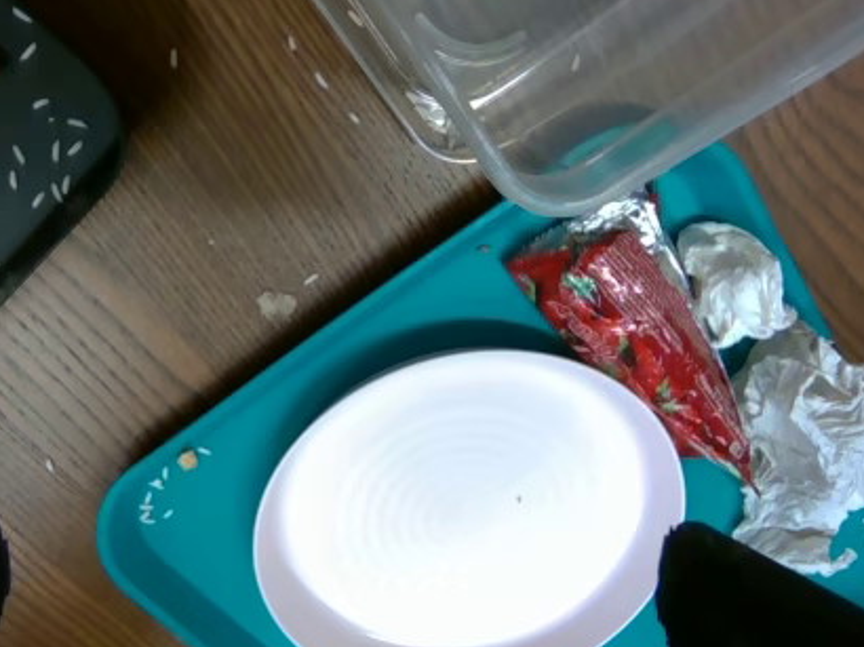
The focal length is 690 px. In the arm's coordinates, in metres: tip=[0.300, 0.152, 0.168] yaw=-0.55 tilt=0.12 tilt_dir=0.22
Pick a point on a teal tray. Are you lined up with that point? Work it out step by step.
Teal tray: at (447, 306)
Spot straight below the gripper: (293, 223)
Error right in the image ≈ 0.060 m
Error up in the image ≈ -0.033 m
Image right, in the arm's axes = (cos(yaw), sin(yaw)) = (cos(-0.55), sin(-0.55)) = (0.853, -0.523)
Image up, in the arm's axes = (-sin(yaw), cos(yaw)) = (0.523, 0.853)
Move = error right × image right + error up × image up = 0.060 × (0.853, -0.523) + (-0.033) × (0.523, 0.853) = (0.034, -0.060) m
Target = tip + move = (0.300, 0.152) + (0.034, -0.060) = (0.334, 0.092) m
Distance to move = √(0.034² + (-0.060)²) = 0.069 m
Lined up (within 0.02 m)? 0.069 ≥ 0.02, so no
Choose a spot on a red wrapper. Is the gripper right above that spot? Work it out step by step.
Red wrapper: at (601, 291)
Spot straight below the gripper: (293, 223)
Error right in the image ≈ 0.109 m
Error up in the image ≈ -0.017 m
Image right, in the arm's axes = (cos(yaw), sin(yaw)) = (cos(-0.55), sin(-0.55)) = (0.853, -0.523)
Image up, in the arm's axes = (-sin(yaw), cos(yaw)) = (0.523, 0.853)
Move = error right × image right + error up × image up = 0.109 × (0.853, -0.523) + (-0.017) × (0.523, 0.853) = (0.084, -0.072) m
Target = tip + move = (0.300, 0.152) + (0.084, -0.072) = (0.384, 0.080) m
Distance to move = √(0.084² + (-0.072)²) = 0.111 m
Lined up (within 0.02 m)? 0.111 ≥ 0.02, so no
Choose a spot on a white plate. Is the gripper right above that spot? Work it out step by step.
White plate: at (470, 511)
Spot straight below the gripper: (293, 223)
Error right in the image ≈ 0.078 m
Error up in the image ≈ -0.131 m
Image right, in the arm's axes = (cos(yaw), sin(yaw)) = (cos(-0.55), sin(-0.55)) = (0.853, -0.523)
Image up, in the arm's axes = (-sin(yaw), cos(yaw)) = (0.523, 0.853)
Move = error right × image right + error up × image up = 0.078 × (0.853, -0.523) + (-0.131) × (0.523, 0.853) = (-0.002, -0.153) m
Target = tip + move = (0.300, 0.152) + (-0.002, -0.153) = (0.298, -0.001) m
Distance to move = √((-0.002)² + (-0.153)²) = 0.153 m
Lined up (within 0.02 m)? 0.153 ≥ 0.02, so no
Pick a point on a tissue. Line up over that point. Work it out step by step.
Tissue: at (734, 268)
Spot straight below the gripper: (293, 223)
Error right in the image ≈ 0.158 m
Error up in the image ≈ -0.010 m
Image right, in the arm's axes = (cos(yaw), sin(yaw)) = (cos(-0.55), sin(-0.55)) = (0.853, -0.523)
Image up, in the arm's axes = (-sin(yaw), cos(yaw)) = (0.523, 0.853)
Move = error right × image right + error up × image up = 0.158 × (0.853, -0.523) + (-0.010) × (0.523, 0.853) = (0.130, -0.091) m
Target = tip + move = (0.300, 0.152) + (0.130, -0.091) = (0.430, 0.061) m
Distance to move = √(0.130² + (-0.091)²) = 0.159 m
Already lined up (within 0.02 m)? 0.159 ≥ 0.02, so no
